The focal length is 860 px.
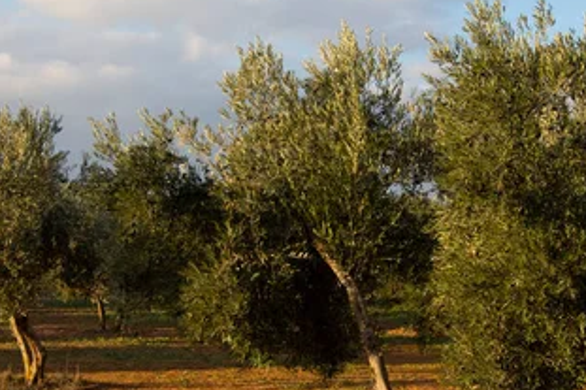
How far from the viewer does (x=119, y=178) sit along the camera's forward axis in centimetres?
1596

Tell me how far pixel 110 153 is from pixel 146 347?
2508cm

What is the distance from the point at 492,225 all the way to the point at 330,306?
14.0 ft

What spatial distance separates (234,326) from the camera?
13630 mm

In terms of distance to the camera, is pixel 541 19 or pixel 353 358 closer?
pixel 541 19

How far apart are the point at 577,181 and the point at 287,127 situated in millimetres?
4546

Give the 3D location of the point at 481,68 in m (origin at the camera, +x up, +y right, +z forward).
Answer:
(1.80, 2.70, 12.43)

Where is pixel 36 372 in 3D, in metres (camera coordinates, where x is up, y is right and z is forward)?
(-5.43, -7.85, 26.29)

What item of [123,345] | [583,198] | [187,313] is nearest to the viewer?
[583,198]

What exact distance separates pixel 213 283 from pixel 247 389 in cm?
1479

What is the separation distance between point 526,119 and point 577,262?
7.04ft

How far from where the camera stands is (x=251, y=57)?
1428cm

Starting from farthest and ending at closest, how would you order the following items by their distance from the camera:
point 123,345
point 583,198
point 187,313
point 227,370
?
point 123,345, point 227,370, point 187,313, point 583,198

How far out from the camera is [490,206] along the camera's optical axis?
12.0 metres

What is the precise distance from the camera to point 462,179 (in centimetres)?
1215

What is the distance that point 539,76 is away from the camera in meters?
12.3

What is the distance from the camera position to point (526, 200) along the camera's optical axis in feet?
39.1

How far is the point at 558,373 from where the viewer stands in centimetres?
1193

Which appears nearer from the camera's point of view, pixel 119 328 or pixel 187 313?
pixel 187 313

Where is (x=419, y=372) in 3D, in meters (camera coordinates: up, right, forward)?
(-6.65, 4.74, 32.02)

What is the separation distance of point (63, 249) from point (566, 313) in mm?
15536

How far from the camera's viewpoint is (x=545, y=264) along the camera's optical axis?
11.3 meters
